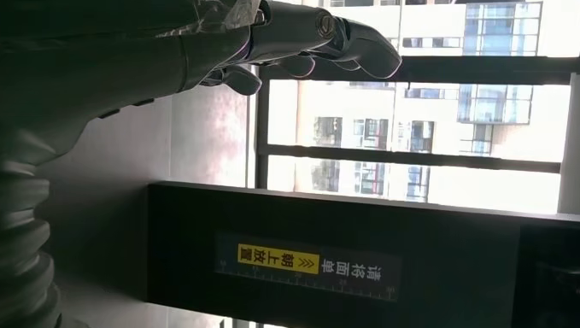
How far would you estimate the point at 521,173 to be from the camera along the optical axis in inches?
89.52

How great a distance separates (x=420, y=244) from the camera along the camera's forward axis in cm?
35.0

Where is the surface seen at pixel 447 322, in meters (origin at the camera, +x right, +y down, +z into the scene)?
(0.151, 0.152, 0.347)

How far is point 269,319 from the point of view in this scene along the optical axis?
1.314ft

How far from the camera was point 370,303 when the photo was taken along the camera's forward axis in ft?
1.205

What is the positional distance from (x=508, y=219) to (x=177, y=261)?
348mm

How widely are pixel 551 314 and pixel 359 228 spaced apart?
18.5 centimetres

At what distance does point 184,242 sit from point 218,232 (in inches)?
1.77

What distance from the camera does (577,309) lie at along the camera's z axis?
316 millimetres

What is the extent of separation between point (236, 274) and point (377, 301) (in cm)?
15.4

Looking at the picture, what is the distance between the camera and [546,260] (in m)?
0.321

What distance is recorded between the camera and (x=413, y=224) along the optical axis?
0.351 metres

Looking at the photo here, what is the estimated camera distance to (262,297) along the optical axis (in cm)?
40.0

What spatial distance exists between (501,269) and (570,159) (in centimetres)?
212.4

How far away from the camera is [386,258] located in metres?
0.360

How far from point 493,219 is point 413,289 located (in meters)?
0.100

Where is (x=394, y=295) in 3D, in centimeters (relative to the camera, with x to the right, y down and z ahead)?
(10.3, 12.9, 36.0)

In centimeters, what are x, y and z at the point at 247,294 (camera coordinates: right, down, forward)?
(-4.7, 14.3, 40.5)
